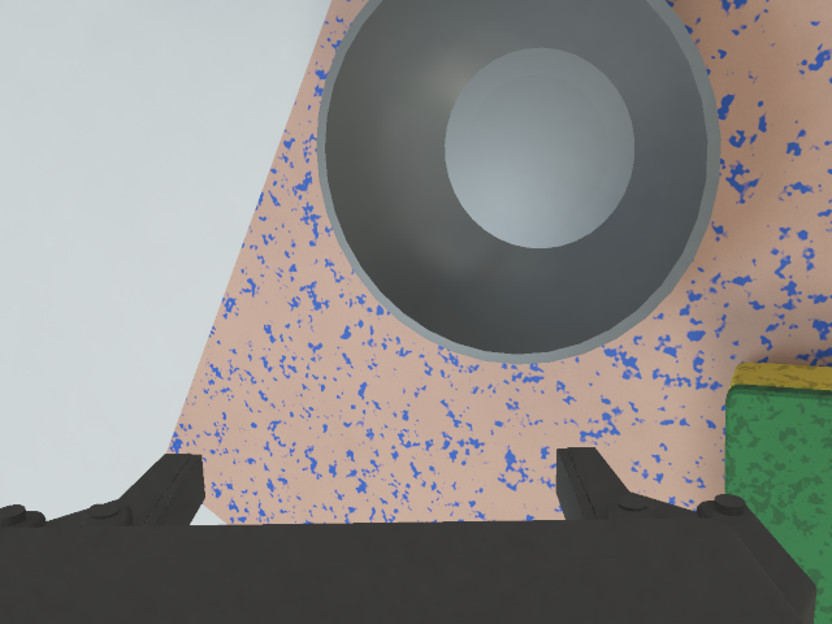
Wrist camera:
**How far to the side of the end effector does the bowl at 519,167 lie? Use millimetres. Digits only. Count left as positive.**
-37

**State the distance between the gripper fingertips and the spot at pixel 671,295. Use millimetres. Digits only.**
123

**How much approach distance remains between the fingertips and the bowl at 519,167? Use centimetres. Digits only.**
10.5

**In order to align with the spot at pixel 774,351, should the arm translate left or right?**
right

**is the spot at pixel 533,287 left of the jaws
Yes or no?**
No.

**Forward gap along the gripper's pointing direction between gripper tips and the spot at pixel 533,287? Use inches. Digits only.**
3.8

